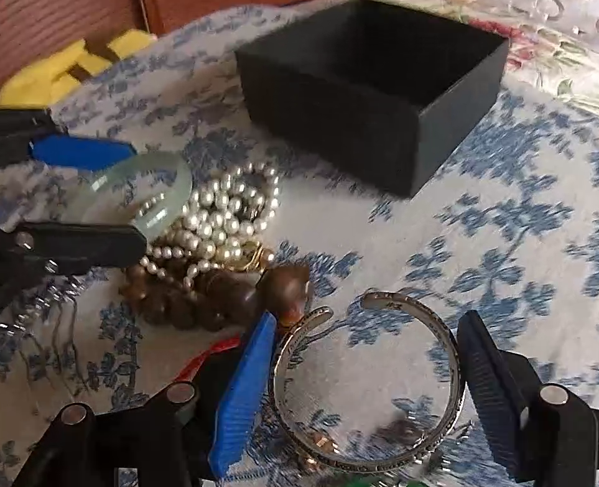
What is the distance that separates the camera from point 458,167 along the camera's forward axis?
0.676 feet

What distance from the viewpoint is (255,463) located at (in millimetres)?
128

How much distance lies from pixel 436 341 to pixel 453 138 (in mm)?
116

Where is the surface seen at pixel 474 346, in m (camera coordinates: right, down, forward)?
(0.048, 0.030, 0.098)

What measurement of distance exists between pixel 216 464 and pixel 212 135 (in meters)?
0.22

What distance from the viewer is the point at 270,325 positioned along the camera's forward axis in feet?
0.39

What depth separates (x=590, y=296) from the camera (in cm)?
14.4

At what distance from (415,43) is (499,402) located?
0.829ft

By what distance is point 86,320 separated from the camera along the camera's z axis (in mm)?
175

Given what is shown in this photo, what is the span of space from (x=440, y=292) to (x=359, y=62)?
0.20m

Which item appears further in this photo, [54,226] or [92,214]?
[92,214]

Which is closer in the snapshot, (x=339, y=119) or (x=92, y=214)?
(x=339, y=119)

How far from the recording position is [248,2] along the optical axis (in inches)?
40.22

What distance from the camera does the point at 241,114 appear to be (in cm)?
26.3

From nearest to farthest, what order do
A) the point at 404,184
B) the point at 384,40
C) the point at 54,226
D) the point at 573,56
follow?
1. the point at 54,226
2. the point at 404,184
3. the point at 384,40
4. the point at 573,56

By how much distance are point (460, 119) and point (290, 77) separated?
0.316 feet

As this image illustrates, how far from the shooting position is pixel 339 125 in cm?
18.9

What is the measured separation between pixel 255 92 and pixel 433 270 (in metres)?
0.15

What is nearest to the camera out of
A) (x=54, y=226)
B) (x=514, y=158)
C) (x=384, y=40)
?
(x=54, y=226)

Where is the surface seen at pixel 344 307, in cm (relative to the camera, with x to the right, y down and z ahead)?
(1.9, 2.8, 16.4)

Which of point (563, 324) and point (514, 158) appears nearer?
point (563, 324)

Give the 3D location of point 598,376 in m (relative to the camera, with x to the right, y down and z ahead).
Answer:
(0.126, 0.061, 0.121)

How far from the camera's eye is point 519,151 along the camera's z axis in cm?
20.9
